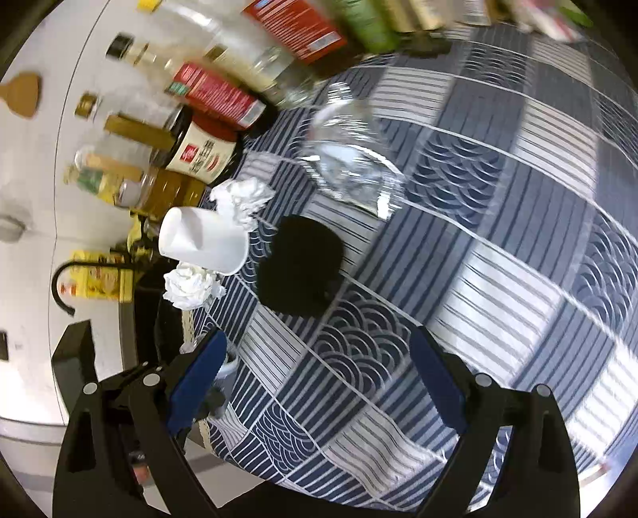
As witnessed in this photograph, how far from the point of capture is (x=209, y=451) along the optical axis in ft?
0.947

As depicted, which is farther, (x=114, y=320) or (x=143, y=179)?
(x=114, y=320)

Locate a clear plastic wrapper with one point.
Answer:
(351, 159)

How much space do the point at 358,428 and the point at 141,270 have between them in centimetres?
66.7

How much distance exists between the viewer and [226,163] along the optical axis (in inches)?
11.98

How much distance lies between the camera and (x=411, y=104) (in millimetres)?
178

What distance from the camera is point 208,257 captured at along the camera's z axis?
243 mm

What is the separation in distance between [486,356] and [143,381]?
0.186 m

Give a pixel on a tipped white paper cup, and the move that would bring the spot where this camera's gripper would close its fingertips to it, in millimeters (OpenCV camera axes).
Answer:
(203,243), offset (-116, -58, 102)

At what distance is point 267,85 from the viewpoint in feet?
0.730

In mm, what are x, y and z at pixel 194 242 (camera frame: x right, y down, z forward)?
(-121, -22, 223)

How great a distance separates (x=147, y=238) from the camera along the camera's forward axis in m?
0.488

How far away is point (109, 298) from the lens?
545mm

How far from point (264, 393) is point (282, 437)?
0.055 m

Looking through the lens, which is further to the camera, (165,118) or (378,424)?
(165,118)

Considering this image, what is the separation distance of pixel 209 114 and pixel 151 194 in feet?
0.511

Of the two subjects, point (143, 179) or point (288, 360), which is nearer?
point (288, 360)

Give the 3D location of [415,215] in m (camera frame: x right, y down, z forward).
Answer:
(0.074, -0.036, 0.169)

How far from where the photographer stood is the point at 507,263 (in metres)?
0.126
